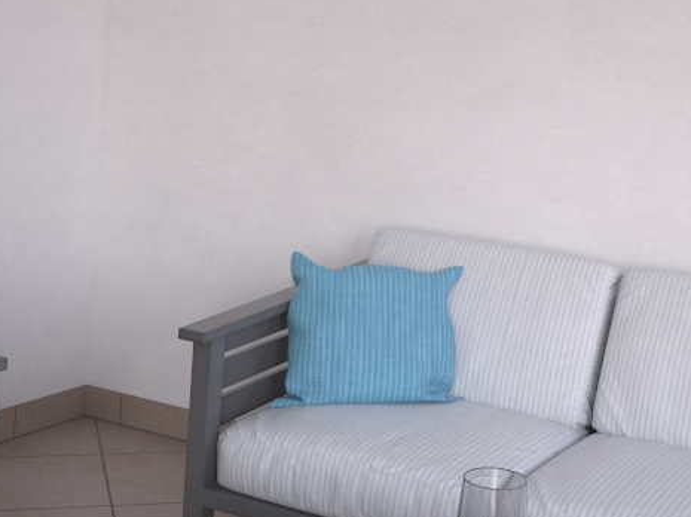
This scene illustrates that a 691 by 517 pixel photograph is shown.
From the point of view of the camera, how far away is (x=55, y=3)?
382 cm

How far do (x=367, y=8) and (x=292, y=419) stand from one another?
120cm

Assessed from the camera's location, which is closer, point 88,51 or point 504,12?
point 504,12

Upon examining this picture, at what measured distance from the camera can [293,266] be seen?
3131 mm

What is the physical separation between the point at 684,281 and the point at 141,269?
1746 millimetres

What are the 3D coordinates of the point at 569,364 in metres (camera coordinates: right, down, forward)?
(0.52, 0.25, 3.05)

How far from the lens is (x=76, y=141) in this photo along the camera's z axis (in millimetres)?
3986

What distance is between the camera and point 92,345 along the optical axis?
4.17 meters

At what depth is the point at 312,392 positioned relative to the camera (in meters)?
3.03

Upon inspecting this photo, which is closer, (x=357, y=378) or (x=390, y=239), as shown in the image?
(x=357, y=378)

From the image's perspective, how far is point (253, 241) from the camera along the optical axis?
3.82 metres

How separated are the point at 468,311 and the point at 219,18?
1.21 meters

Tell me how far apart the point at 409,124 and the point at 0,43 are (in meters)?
1.14

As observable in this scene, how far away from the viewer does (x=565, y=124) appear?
10.8 ft

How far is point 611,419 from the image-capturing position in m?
2.98

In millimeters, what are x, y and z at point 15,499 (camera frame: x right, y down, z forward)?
(-830, 608, 3510)

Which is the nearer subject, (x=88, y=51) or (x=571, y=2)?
(x=571, y=2)

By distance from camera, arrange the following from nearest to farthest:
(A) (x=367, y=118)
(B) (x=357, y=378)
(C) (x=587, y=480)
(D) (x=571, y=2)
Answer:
(C) (x=587, y=480), (B) (x=357, y=378), (D) (x=571, y=2), (A) (x=367, y=118)

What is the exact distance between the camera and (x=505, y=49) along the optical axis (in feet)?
11.0

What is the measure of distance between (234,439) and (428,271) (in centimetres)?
67

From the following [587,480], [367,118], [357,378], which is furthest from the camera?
[367,118]

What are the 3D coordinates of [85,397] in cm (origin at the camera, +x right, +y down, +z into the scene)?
(-79, 42, 421)

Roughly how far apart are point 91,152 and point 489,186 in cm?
131
